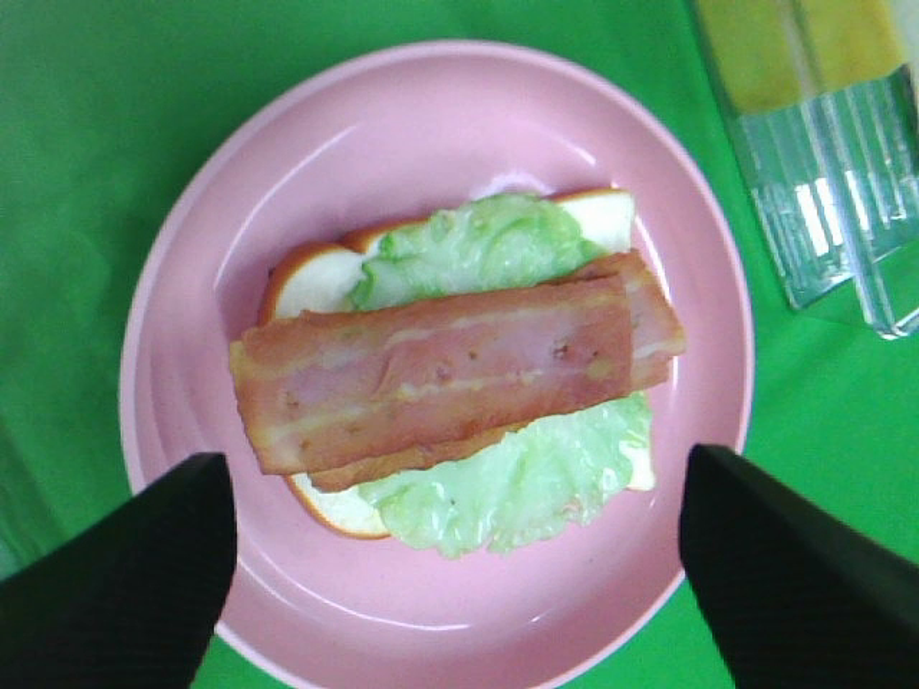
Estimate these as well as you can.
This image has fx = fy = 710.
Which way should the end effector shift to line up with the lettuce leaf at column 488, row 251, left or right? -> right
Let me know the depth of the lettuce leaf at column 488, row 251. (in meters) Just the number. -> 0.222
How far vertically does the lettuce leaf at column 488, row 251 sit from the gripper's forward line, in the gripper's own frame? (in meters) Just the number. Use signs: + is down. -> -0.012
